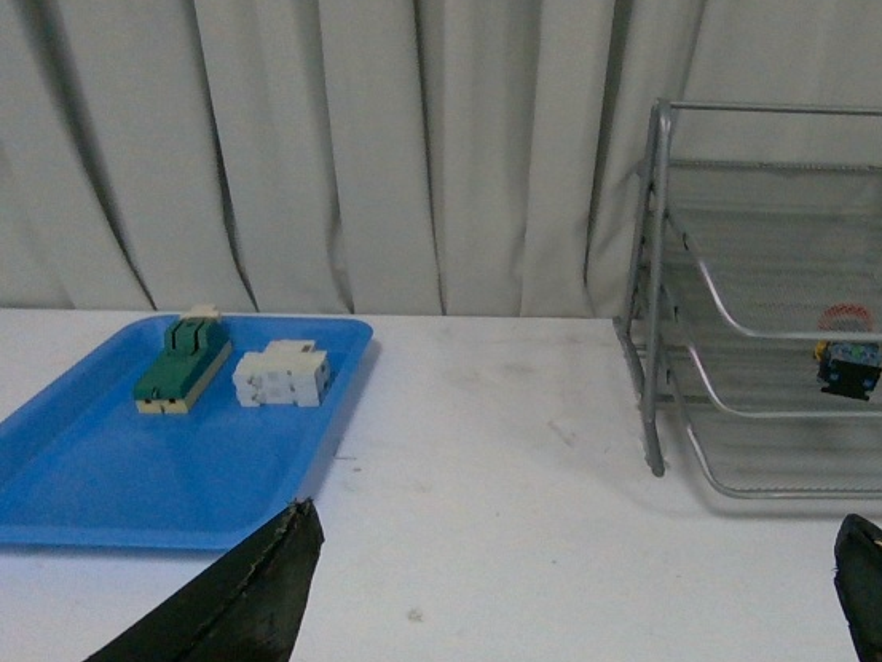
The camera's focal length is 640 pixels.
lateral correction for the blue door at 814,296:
No blue door in view
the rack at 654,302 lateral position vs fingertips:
Right: 4 inches
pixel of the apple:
Not found
